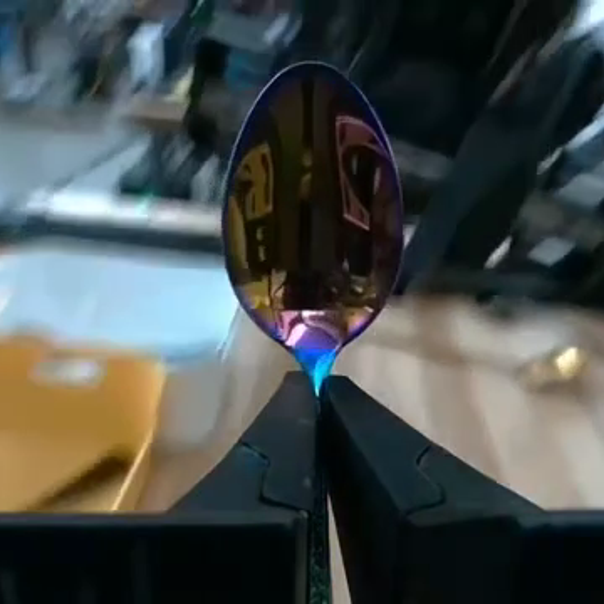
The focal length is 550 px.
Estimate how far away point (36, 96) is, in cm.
499.8
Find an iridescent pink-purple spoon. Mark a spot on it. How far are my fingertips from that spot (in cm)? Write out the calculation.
Where the fingertips would meet: pixel (322, 401), depth ~ 11.0 cm
Iridescent pink-purple spoon: pixel (316, 212), depth ~ 11.1 cm
Forward = object depth - fingertip depth = 11.1 - 11.0 = 0.1 cm
Right of the fingertips ~ -0.1 cm
Down from the fingertips ~ -3.8 cm
Distance = sqrt(forward**2 + right**2 + down**2) = sqrt(0.1**2 + (-0.1)**2 + (-3.8)**2) = 3.8 cm
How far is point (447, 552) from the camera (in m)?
0.05
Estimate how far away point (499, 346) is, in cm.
52.2
